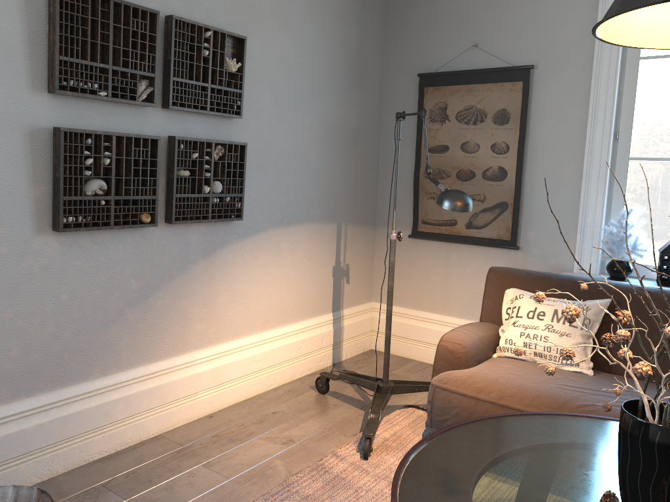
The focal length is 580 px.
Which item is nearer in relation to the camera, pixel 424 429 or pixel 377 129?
pixel 424 429

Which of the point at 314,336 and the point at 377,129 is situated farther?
the point at 377,129

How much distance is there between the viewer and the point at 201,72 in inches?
110

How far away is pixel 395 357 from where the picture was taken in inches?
166

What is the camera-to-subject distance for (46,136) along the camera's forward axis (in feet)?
7.51

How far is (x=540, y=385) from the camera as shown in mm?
2487

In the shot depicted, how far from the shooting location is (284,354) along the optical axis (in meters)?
3.56

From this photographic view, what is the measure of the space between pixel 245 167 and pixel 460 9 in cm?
187

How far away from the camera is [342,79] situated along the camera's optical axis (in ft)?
12.5

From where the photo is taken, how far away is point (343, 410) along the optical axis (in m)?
3.22

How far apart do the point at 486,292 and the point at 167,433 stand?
183 centimetres

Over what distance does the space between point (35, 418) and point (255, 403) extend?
3.96ft

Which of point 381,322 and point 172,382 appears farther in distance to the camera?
point 381,322

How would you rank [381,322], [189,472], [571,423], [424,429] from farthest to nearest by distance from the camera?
[381,322] → [424,429] → [189,472] → [571,423]

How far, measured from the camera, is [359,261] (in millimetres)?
4202

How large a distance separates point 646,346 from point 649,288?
28 cm

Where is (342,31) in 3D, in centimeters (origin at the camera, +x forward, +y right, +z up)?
(375, 5, 139)

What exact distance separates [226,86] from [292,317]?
146 cm

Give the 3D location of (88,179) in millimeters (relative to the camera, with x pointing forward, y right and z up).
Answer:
(2430, -1034, 284)

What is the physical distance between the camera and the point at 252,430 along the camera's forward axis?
2.93 meters

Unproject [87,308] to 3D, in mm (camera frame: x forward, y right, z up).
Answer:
(2510, -1071, -267)

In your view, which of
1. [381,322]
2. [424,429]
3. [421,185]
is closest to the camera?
[424,429]

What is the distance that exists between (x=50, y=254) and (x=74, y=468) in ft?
3.07
